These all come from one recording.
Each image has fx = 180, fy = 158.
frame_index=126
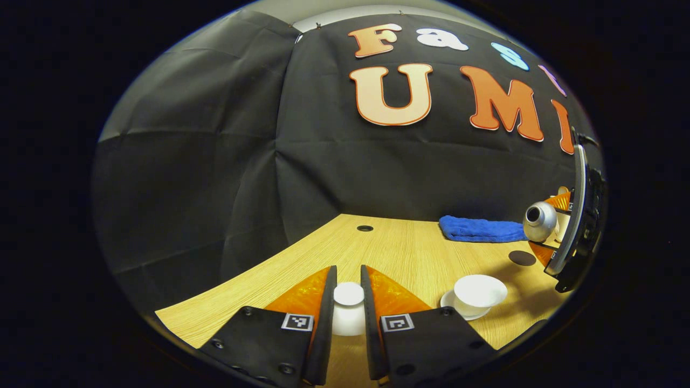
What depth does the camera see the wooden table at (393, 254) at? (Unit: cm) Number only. 39.6
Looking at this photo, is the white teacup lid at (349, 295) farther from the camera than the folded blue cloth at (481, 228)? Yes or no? No
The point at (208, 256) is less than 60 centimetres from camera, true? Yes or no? Yes
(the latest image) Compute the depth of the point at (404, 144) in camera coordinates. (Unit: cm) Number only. 57.5
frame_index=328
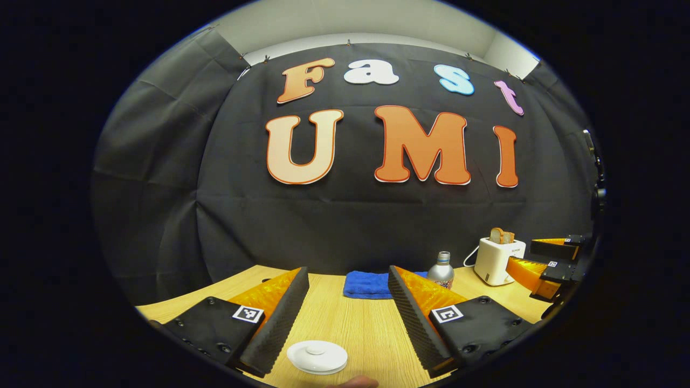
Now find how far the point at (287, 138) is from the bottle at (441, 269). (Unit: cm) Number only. 70.1
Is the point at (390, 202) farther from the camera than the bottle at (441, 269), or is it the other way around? point at (390, 202)
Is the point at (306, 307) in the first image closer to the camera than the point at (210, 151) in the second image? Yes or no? Yes
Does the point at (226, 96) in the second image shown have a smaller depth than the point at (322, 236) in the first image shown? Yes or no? No
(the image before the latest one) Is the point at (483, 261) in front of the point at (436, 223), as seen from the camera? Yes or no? Yes
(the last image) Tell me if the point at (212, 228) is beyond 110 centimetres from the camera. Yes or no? No
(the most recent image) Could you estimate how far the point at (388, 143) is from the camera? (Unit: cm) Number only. 56.0
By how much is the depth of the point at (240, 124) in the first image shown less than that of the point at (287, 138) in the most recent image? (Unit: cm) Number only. 17.4
